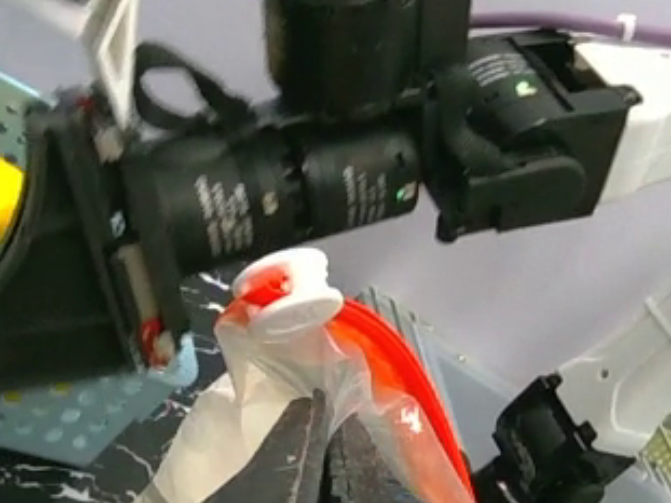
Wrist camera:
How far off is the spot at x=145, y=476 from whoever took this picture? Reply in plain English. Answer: The spot at x=145, y=476 lies at roughly 458 mm from the camera.
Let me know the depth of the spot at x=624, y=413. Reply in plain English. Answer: The depth of the spot at x=624, y=413 is 548 mm.
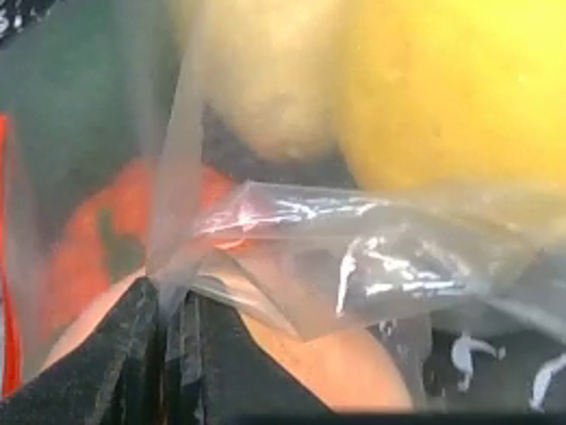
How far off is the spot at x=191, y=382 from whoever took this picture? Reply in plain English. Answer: The spot at x=191, y=382 lies at roughly 96 mm from the camera.
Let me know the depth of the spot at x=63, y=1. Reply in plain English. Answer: The depth of the spot at x=63, y=1 is 335 mm.
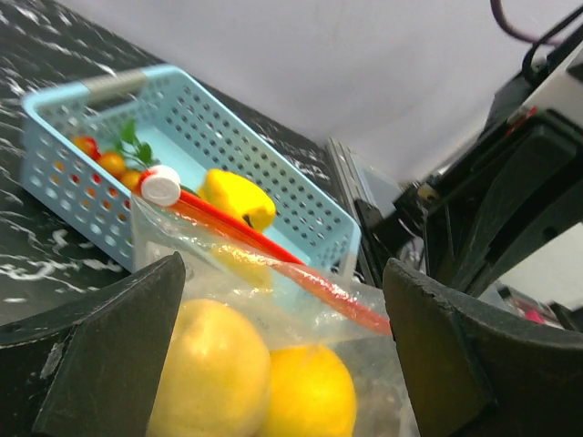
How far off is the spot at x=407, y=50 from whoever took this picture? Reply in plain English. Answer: The spot at x=407, y=50 lies at roughly 682 mm from the camera.
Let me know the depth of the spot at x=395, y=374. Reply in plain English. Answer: The depth of the spot at x=395, y=374 is 227 mm.
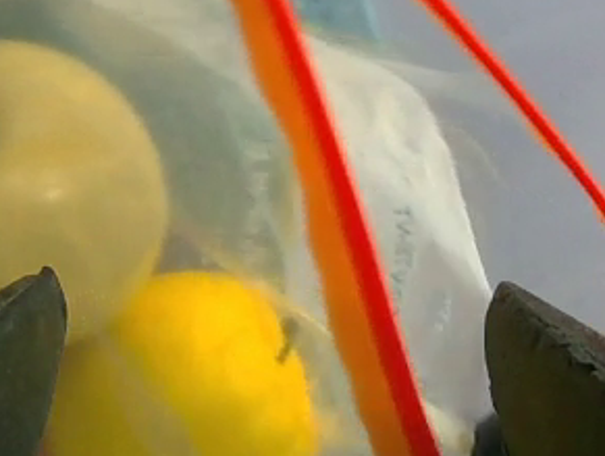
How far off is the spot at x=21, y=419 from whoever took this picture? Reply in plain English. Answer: The spot at x=21, y=419 lies at roughly 127 mm from the camera.
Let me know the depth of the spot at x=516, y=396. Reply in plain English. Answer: The depth of the spot at x=516, y=396 is 129 mm.
